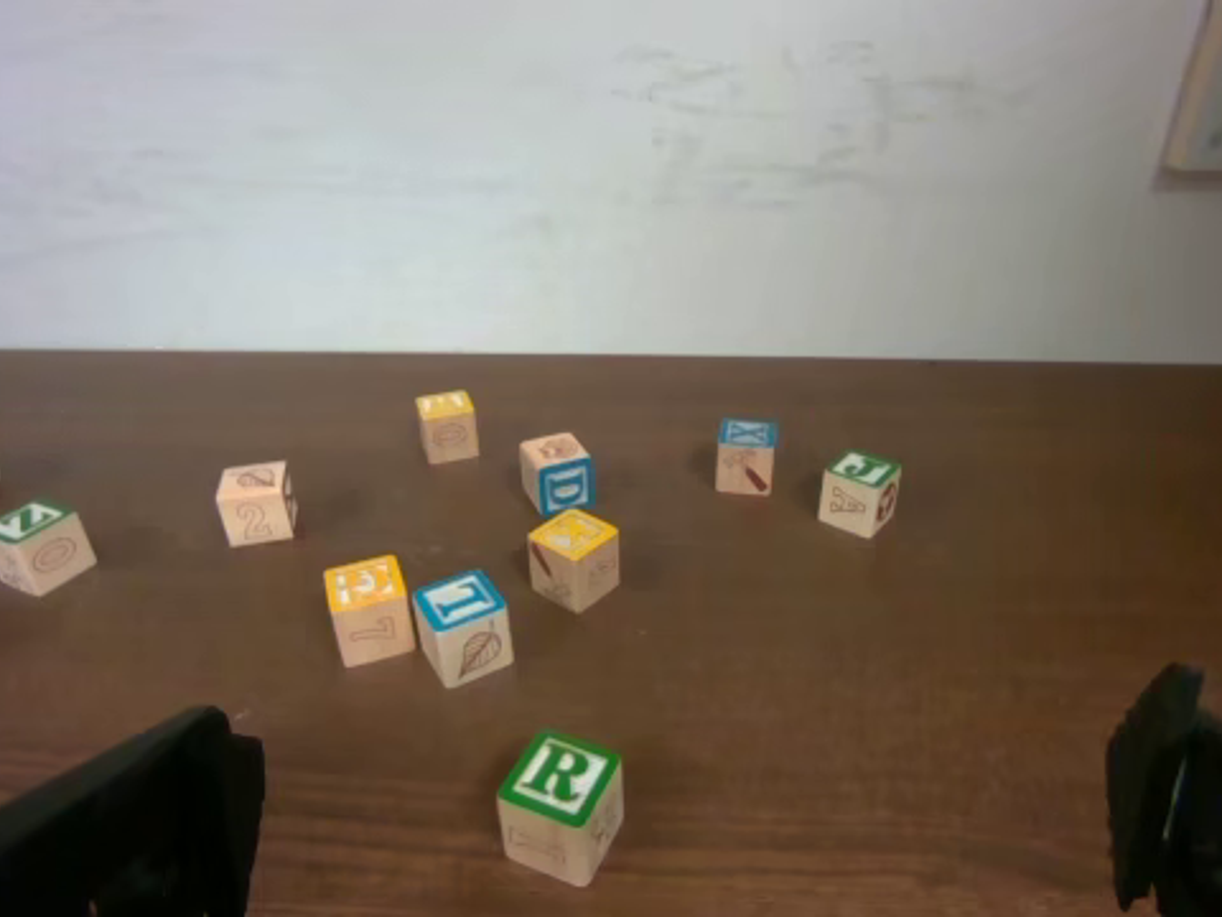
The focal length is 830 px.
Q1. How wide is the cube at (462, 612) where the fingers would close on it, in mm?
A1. ~36 mm

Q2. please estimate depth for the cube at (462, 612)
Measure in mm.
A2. ~328 mm

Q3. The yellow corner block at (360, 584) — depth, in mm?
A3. ~342 mm

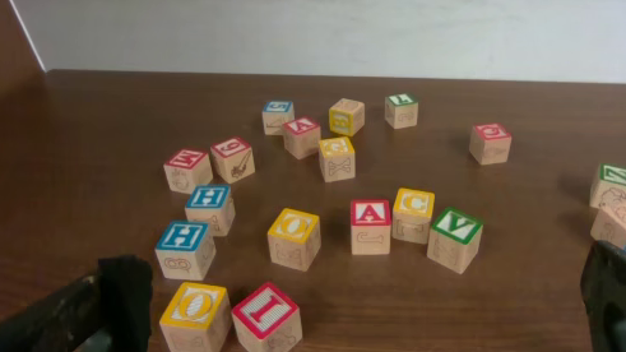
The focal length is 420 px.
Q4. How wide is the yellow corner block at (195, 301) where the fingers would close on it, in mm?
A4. ~31 mm

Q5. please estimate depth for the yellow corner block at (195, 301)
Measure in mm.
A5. ~254 mm

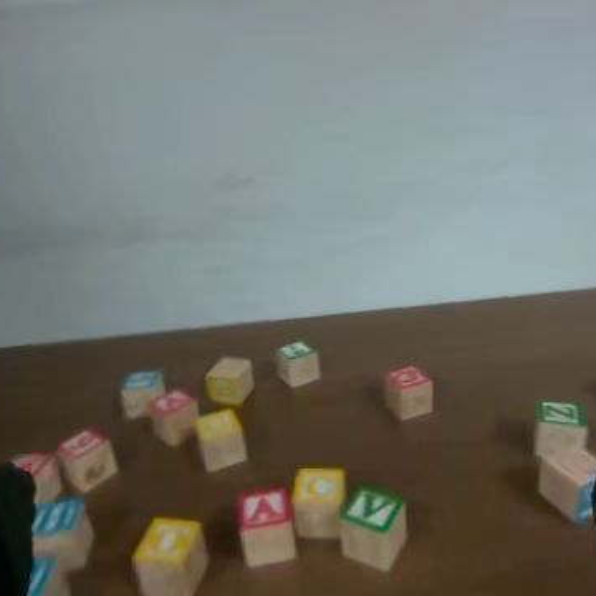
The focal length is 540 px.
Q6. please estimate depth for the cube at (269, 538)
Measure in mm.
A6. ~320 mm

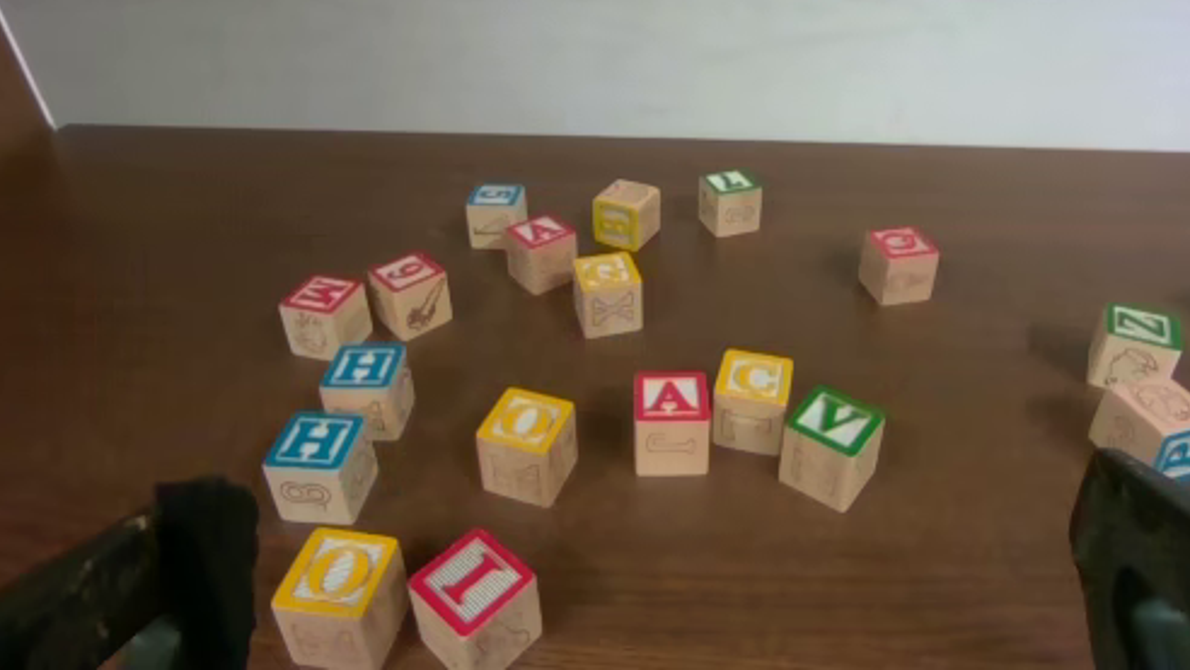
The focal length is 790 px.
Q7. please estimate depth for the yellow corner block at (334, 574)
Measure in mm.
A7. ~250 mm

